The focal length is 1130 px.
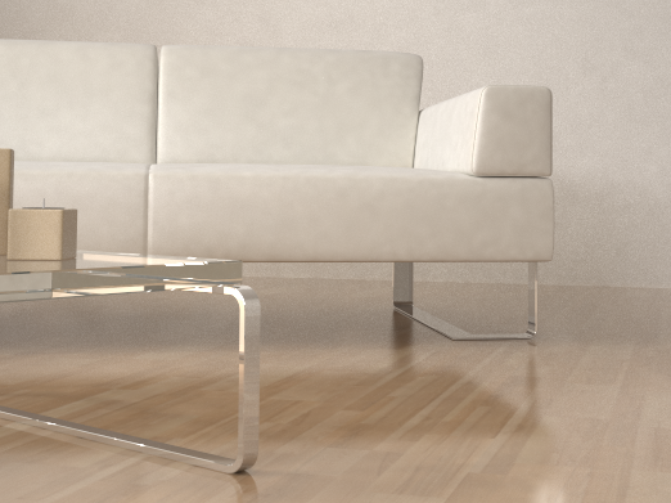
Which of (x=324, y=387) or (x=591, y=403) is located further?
(x=324, y=387)

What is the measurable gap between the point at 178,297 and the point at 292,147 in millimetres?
864

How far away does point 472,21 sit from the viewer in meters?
4.28

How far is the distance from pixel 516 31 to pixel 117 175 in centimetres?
230

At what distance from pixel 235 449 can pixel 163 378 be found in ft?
1.94

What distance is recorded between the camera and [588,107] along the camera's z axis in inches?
164

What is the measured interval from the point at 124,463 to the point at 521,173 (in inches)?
51.6

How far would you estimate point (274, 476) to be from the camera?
4.46ft

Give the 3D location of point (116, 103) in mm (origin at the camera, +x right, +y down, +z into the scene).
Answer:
(-575, -389, 2955)

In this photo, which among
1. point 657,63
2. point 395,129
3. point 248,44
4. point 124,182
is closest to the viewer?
point 124,182

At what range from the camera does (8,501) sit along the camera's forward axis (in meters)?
1.26

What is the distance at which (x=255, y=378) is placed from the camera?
1.36m

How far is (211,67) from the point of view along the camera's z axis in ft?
9.89

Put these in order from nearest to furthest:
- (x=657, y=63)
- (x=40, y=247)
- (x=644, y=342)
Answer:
(x=40, y=247) → (x=644, y=342) → (x=657, y=63)

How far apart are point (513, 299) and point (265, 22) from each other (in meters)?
1.64

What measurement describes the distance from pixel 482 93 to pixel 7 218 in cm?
127

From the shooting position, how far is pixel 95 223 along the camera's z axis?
2348 mm

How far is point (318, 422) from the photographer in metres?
1.67

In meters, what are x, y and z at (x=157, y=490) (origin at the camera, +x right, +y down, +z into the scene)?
(-0.20, 0.26, 1.30)

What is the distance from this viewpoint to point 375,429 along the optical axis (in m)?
1.63

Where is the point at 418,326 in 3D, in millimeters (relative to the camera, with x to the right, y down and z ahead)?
(212, 187, 2888)

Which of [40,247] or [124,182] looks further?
[124,182]

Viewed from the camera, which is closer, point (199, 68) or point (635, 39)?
point (199, 68)
